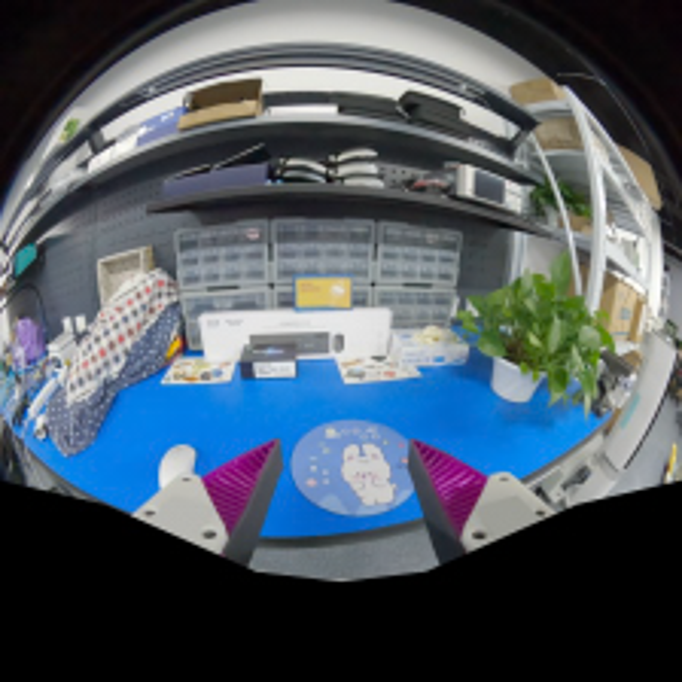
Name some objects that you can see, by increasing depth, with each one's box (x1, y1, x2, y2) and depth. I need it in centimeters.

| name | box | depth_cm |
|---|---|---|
| white computer mouse | [158, 445, 195, 487] | 34.4 |
| round blue mouse pad | [292, 420, 414, 518] | 39.9 |
| green potted plant | [457, 253, 615, 414] | 45.9 |
| small black box | [241, 344, 295, 378] | 62.6 |
| clear plastic drawer cabinet | [177, 219, 268, 289] | 66.4 |
| yellow box | [295, 277, 353, 311] | 67.3 |
| white keyboard box | [198, 308, 393, 362] | 71.9 |

